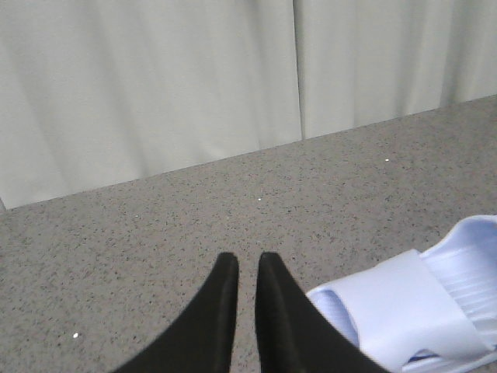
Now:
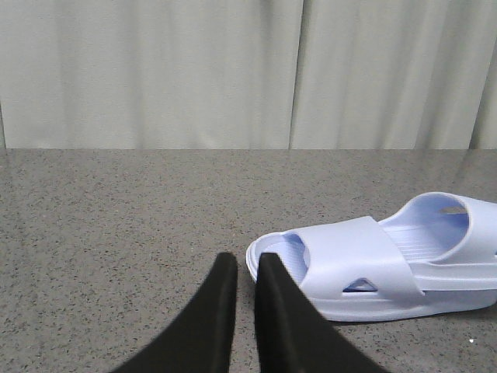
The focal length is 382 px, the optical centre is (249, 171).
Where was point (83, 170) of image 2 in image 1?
[90, 223]
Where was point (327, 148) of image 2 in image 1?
[344, 128]
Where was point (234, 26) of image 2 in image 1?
[217, 24]
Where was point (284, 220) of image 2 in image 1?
[316, 248]
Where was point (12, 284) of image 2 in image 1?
out of view
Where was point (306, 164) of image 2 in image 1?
[325, 158]
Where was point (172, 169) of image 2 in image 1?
[183, 200]
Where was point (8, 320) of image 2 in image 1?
out of view
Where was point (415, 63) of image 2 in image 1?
[431, 14]
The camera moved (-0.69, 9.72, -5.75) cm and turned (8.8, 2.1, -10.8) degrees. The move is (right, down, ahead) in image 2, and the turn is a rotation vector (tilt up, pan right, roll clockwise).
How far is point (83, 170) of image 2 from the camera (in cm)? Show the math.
In image 1: (90, 223)
Lens distortion: small
Corrected for the turn = (90, 223) rotated by (-8.8, -2.1, 10.8) degrees = (56, 252)
Shift in y = 252 - 170 = 82 px
Pixels from centre = 252 - 171 = 81 px
Depth = (focal length × move down - pixels from centre × move ahead) / shift = (382 × 9.72 - 81 × (-5.75)) / 82 = (3713.04 - (-465.75)) / 82 = 4178.79 / 82 = 51.0 cm
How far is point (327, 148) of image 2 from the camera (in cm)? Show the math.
In image 1: (344, 128)
Lens distortion: small
Corrected for the turn = (344, 128) rotated by (-8.8, -2.1, 10.8) degrees = (330, 204)
Shift in y = 204 - 148 = 56 px
Pixels from centre = 204 - 171 = 33 px
Depth = (focal length × move down - pixels from centre × move ahead) / shift = (382 × 9.72 - 33 × (-5.75)) / 56 = (3713.04 - (-189.75)) / 56 = 3902.79 / 56 = 69.7 cm
